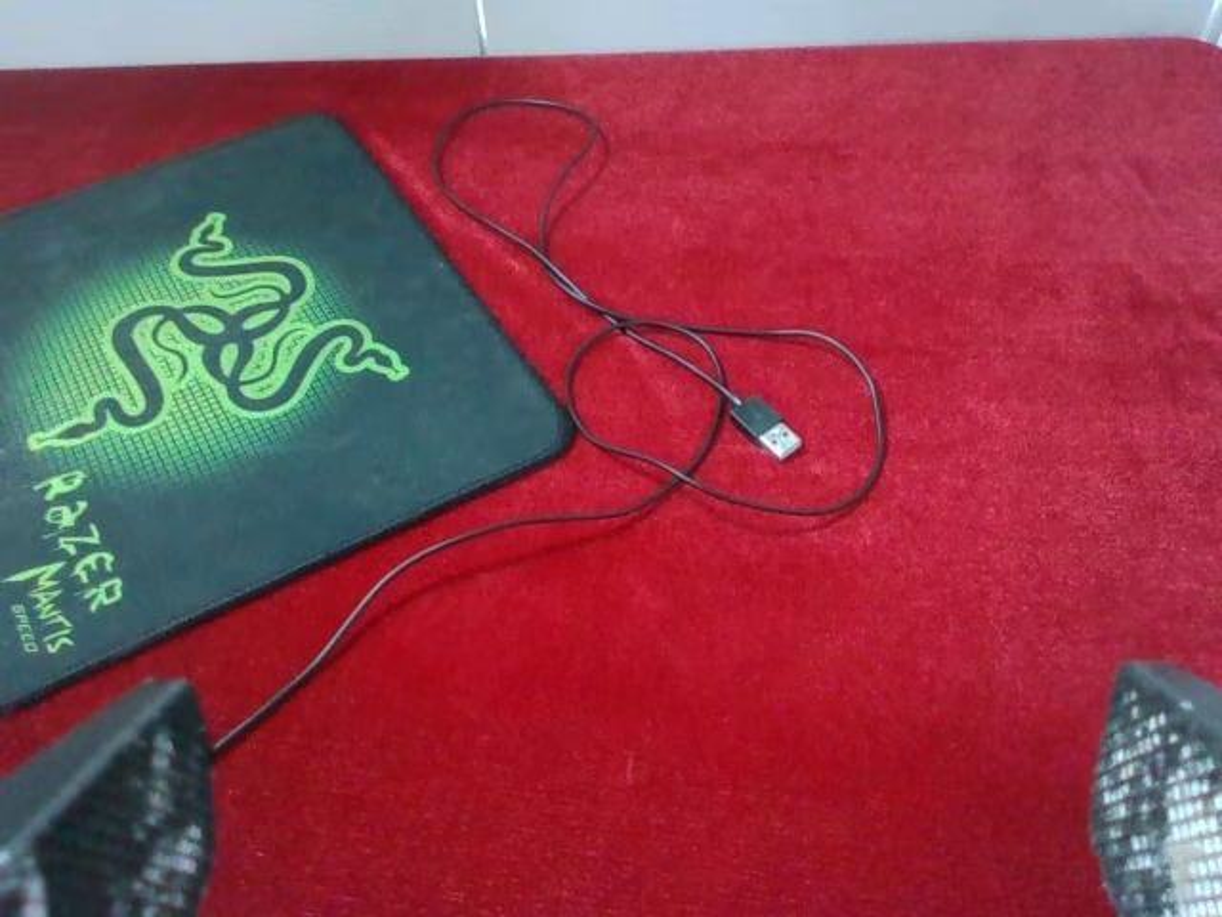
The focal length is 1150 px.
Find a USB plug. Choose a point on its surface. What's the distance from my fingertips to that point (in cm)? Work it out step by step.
Where the fingertips would meet: pixel (652, 761), depth ≈ 12.0 cm
USB plug: pixel (757, 419), depth ≈ 46.3 cm
Forward = object depth - fingertip depth = 46.3 - 12.0 = 34.3 cm
Right of the fingertips ≈ 5.6 cm
Down from the fingertips ≈ -4.9 cm
Straight-line distance = √(forward² + right² + down²) = √(34.3² + 5.6² + (-4.9)²) = 35.1 cm
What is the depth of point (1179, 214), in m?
0.537
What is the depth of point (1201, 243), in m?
0.524
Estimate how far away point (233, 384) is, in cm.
49.3
